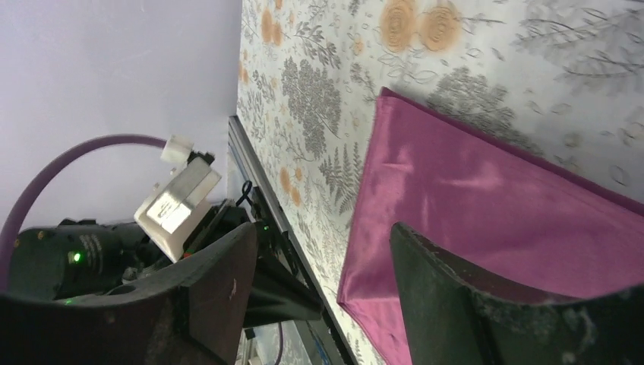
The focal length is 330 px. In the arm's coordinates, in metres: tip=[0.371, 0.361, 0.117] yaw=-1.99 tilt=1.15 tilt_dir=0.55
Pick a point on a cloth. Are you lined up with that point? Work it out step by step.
Cloth: at (519, 71)
Going straight down, the gripper lands at: (478, 188)
Error right in the image ~ 0.010 m
Error up in the image ~ 0.067 m
Image right, in the arm's axes = (cos(yaw), sin(yaw)) = (cos(-1.99), sin(-1.99)) = (-0.407, -0.913)
Image up, in the arm's axes = (-sin(yaw), cos(yaw)) = (0.913, -0.407)
Move = error right * image right + error up * image up = 0.010 * (-0.407, -0.913) + 0.067 * (0.913, -0.407) = (0.057, -0.036) m
Goal = tip + move = (0.371, 0.361) + (0.057, -0.036) = (0.428, 0.325) m
Distance to move = sqrt(0.057**2 + (-0.036)**2) = 0.067 m
Lined up (within 0.02 m)? 0.067 >= 0.02, so no
